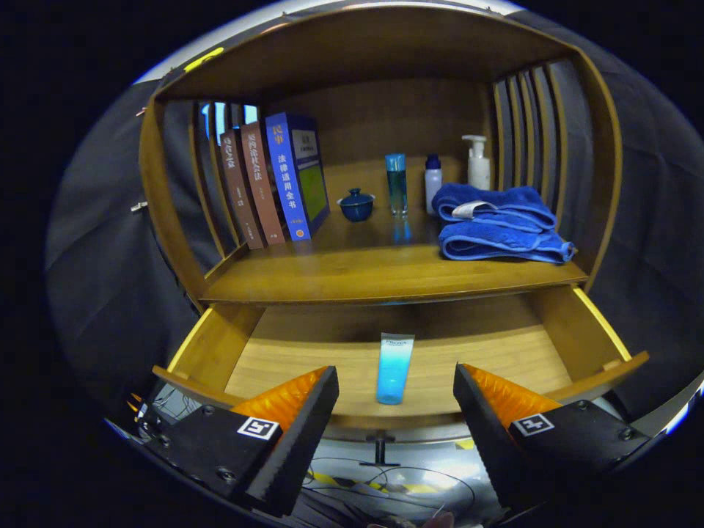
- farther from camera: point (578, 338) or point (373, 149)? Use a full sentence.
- Of point (578, 338) and point (373, 149), the camera is farther from point (373, 149).
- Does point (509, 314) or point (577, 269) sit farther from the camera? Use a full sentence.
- Given point (509, 314) and point (577, 269), the farther one from the lens is point (509, 314).
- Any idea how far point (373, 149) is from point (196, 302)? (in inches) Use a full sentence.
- Point (373, 149) and point (196, 302) sit about 18.7 inches from each other.
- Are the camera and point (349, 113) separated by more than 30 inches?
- no
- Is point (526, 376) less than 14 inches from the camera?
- yes
